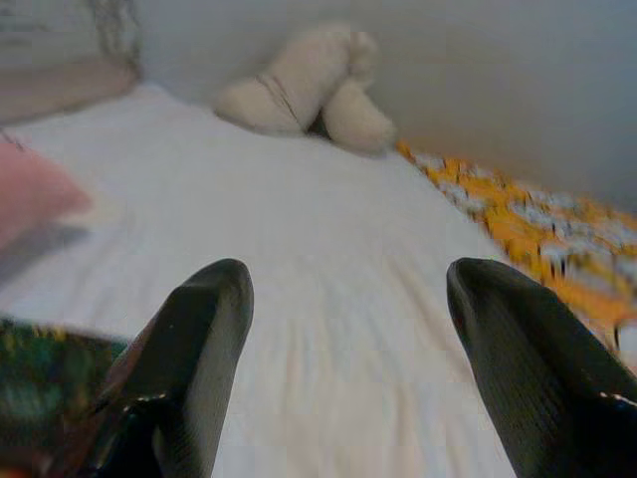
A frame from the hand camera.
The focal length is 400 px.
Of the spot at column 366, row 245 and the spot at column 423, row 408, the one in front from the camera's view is the spot at column 423, row 408.
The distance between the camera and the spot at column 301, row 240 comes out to 51 cm.
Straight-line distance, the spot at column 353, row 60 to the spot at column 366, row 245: 67 cm.
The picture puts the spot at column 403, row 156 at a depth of 113 cm.
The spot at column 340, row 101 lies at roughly 105 cm from the camera.
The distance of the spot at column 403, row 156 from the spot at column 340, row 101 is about 24 cm.
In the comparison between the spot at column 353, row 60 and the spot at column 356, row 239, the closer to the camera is the spot at column 356, row 239.
